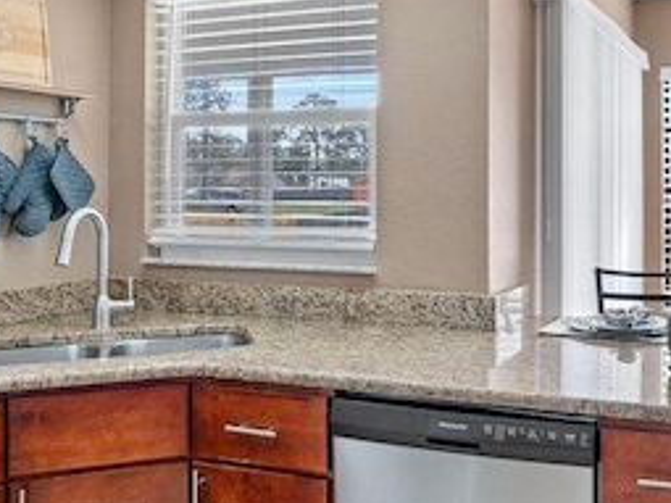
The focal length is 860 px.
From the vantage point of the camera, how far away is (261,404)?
2304 mm

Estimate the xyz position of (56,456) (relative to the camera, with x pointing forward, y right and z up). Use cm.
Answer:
(234, -66, -50)

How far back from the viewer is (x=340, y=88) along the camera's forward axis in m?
3.09

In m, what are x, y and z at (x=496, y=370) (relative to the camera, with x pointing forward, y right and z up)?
(2.18, 0.42, -0.30)

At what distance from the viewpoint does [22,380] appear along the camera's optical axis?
2291 millimetres

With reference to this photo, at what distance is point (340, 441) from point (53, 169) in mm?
1681

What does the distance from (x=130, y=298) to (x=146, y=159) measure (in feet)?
1.77

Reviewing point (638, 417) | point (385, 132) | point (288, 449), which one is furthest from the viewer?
point (385, 132)

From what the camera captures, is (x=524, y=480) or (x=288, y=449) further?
(x=288, y=449)

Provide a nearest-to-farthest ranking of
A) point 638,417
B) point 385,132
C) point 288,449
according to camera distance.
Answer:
point 638,417 < point 288,449 < point 385,132

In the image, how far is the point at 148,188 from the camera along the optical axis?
3522 mm

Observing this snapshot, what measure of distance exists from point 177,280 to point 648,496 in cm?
212

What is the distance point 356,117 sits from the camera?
10.0 feet

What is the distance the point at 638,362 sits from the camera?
7.23 ft

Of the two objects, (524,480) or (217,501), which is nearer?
(524,480)

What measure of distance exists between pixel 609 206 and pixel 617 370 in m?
1.82

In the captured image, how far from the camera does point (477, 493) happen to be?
6.53 feet

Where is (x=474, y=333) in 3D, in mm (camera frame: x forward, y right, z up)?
(2759, 457, -263)

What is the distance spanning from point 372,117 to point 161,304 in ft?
3.65

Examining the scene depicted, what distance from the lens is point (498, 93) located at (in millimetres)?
2817

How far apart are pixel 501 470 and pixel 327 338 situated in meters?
0.90

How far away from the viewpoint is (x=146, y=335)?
9.82 ft
